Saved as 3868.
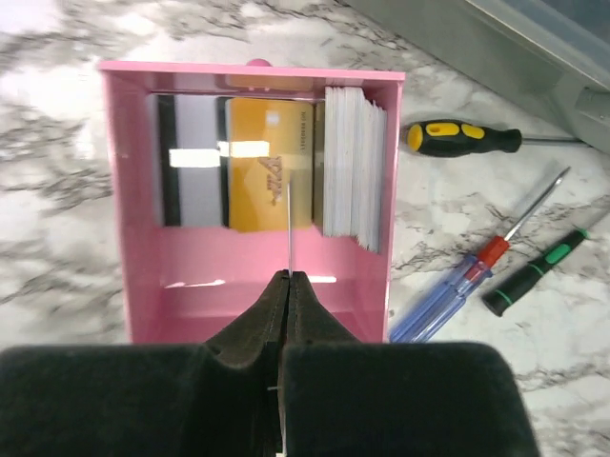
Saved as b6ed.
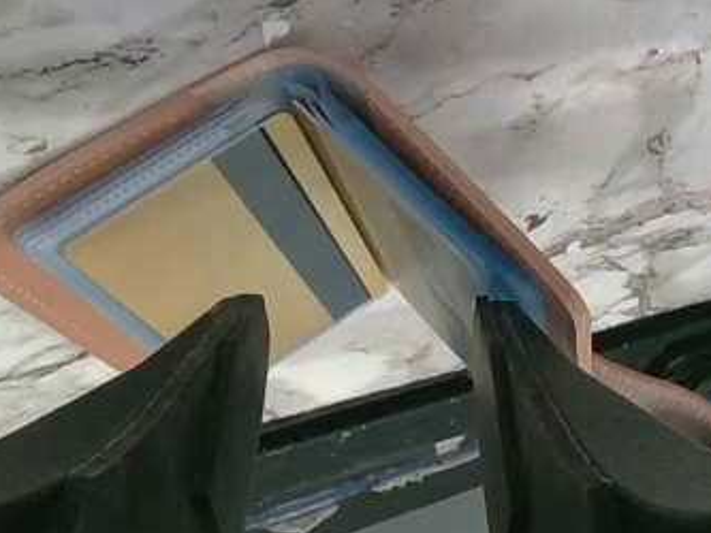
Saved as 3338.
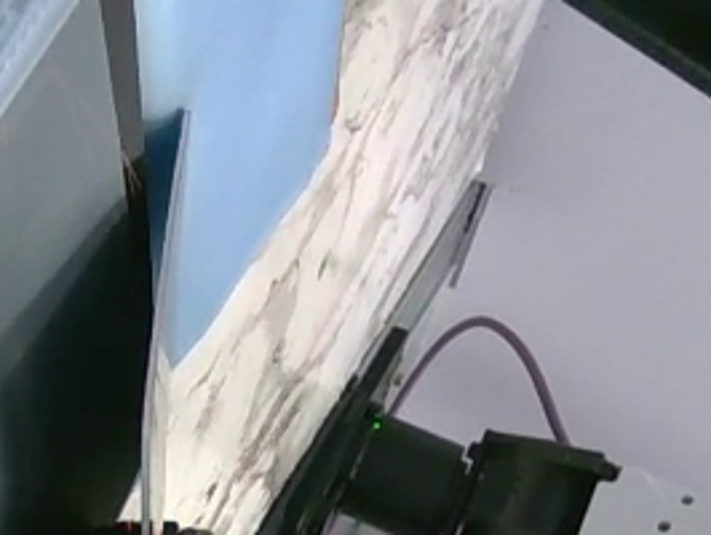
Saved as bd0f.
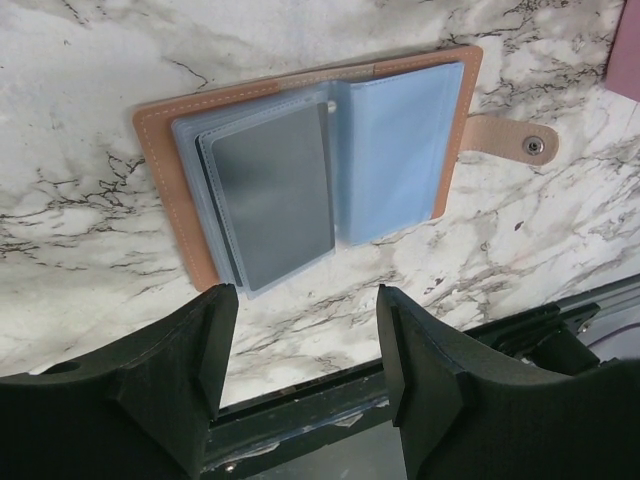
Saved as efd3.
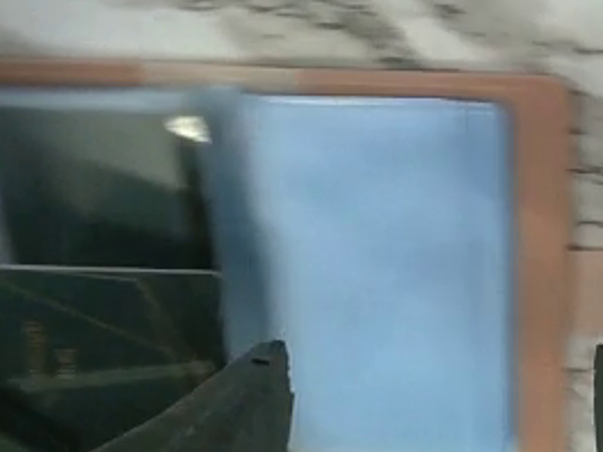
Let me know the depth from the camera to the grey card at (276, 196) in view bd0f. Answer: The estimated depth of the grey card at (276, 196) in view bd0f from the camera is 6.9 inches.
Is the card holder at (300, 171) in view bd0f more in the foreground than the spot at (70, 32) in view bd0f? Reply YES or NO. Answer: NO
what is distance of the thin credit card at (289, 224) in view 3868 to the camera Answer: The thin credit card at (289, 224) in view 3868 sits 10.2 inches from the camera.
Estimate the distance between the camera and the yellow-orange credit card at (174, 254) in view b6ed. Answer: Looking through the camera, the yellow-orange credit card at (174, 254) in view b6ed is about 7.4 inches away.
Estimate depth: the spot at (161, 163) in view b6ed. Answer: Relative to the camera, the spot at (161, 163) in view b6ed sits at a depth of 6.7 inches.
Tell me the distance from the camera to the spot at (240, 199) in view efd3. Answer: The distance between the lens and the spot at (240, 199) in view efd3 is 8.3 inches.
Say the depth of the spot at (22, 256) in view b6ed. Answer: The spot at (22, 256) in view b6ed appears at a camera distance of 6.9 inches.
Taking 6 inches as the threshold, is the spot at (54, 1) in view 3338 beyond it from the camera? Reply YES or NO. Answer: NO
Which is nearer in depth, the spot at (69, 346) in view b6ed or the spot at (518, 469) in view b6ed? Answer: Comparing the spot at (69, 346) in view b6ed and the spot at (518, 469) in view b6ed, the smaller distance from the camera belongs to the spot at (518, 469) in view b6ed.
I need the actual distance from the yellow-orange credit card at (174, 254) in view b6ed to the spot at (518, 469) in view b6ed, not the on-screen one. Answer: A string stretched from the yellow-orange credit card at (174, 254) in view b6ed to the spot at (518, 469) in view b6ed would measure 4.1 inches.
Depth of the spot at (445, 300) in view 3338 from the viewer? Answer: The spot at (445, 300) in view 3338 has a depth from the camera of 34.3 inches.
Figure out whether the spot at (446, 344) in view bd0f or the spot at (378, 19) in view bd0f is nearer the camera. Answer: Comparing the spot at (378, 19) in view bd0f and the spot at (446, 344) in view bd0f, the smaller distance from the camera belongs to the spot at (446, 344) in view bd0f.
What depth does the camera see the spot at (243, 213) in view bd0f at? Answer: Looking through the camera, the spot at (243, 213) in view bd0f is about 6.7 inches away.
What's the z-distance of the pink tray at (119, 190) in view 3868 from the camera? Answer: The pink tray at (119, 190) in view 3868 lies at roughly 7.5 inches from the camera.
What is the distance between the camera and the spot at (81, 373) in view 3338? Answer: In camera coordinates, the spot at (81, 373) in view 3338 has a depth of 4.6 inches.
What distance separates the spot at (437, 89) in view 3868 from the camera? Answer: The image puts the spot at (437, 89) in view 3868 at a depth of 10.6 inches.
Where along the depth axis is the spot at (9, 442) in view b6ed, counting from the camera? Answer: Measured from the camera, the spot at (9, 442) in view b6ed is 3.5 inches away.
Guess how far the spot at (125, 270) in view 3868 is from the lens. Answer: The image puts the spot at (125, 270) in view 3868 at a depth of 7.7 inches.
